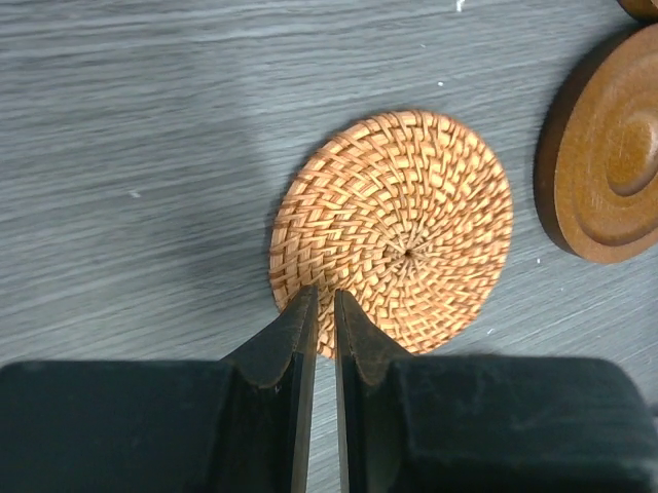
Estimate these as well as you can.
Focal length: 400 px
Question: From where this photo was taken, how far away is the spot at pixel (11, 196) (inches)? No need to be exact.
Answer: 5in.

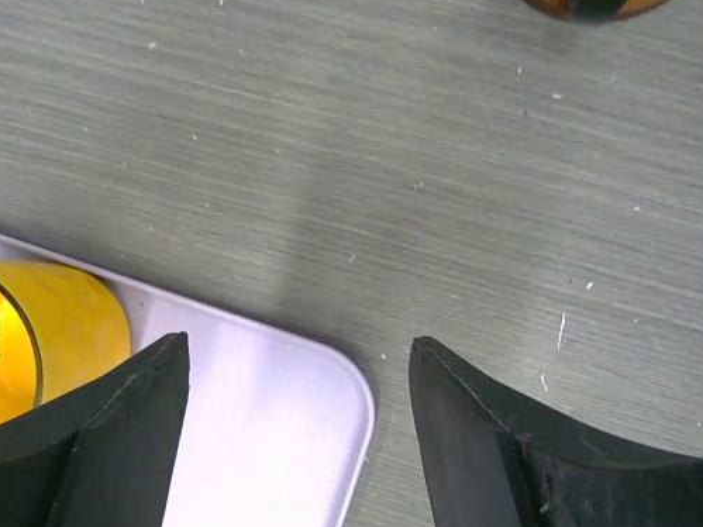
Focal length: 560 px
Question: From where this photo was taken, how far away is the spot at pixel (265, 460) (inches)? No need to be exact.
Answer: 11in.

